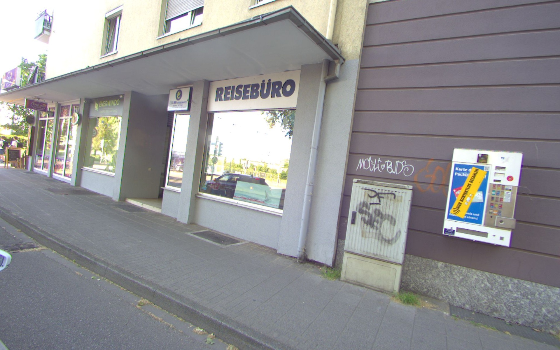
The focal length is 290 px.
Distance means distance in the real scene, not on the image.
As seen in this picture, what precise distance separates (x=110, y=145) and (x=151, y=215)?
5116mm

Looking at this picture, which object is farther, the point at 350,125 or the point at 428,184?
the point at 350,125

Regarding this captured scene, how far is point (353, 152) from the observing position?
14.2 ft

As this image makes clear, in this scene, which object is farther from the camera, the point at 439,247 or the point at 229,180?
the point at 229,180

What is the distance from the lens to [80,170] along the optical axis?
10.7m

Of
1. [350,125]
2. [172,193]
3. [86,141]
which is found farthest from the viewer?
[86,141]

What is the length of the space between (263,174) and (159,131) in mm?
3638

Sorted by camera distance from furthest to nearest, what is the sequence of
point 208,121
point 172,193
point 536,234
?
point 172,193, point 208,121, point 536,234

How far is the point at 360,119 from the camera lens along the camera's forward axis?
4297 mm

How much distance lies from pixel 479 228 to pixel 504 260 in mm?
518

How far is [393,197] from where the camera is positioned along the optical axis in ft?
12.2

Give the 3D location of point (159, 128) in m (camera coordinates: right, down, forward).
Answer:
(-3.90, -1.68, 9.22)

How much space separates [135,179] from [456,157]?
8.45 m

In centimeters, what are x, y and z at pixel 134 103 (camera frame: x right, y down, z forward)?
(-435, -225, 850)

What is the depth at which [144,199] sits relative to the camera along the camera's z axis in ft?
29.4

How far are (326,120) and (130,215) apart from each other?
5.20 metres

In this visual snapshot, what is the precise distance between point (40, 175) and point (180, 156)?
10.6m

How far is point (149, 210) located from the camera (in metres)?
7.74

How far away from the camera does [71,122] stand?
1171 cm

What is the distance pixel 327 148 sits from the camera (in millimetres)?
4474

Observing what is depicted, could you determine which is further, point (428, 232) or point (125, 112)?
point (125, 112)

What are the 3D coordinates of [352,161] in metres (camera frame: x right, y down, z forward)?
(1.07, -0.31, 4.33)

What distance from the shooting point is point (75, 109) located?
11.4 meters
